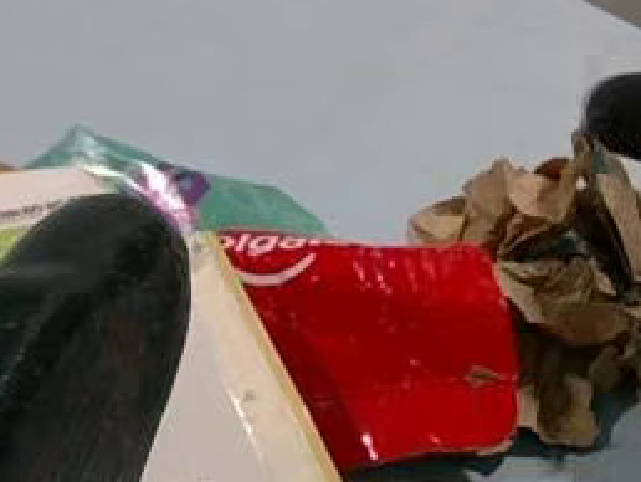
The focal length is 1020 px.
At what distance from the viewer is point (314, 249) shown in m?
0.246

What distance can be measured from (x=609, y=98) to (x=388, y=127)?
151mm

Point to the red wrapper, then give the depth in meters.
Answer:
(378, 349), 0.235 meters

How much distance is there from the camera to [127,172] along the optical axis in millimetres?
316

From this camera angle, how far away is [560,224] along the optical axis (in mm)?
264

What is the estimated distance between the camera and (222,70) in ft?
1.495

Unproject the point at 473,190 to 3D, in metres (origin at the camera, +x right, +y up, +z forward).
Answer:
(0.043, 0.014, 0.281)

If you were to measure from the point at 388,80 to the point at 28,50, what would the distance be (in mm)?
163

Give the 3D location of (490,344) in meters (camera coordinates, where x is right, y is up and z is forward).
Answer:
(0.039, -0.023, 0.231)

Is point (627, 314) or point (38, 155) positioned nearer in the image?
point (627, 314)

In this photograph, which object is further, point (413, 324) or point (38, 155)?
point (38, 155)

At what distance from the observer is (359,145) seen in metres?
0.392

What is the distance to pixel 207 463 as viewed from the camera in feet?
0.620

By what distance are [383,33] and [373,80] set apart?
7.4 centimetres

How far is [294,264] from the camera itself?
0.243m

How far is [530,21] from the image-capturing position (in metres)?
0.559

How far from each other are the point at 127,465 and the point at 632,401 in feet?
0.633
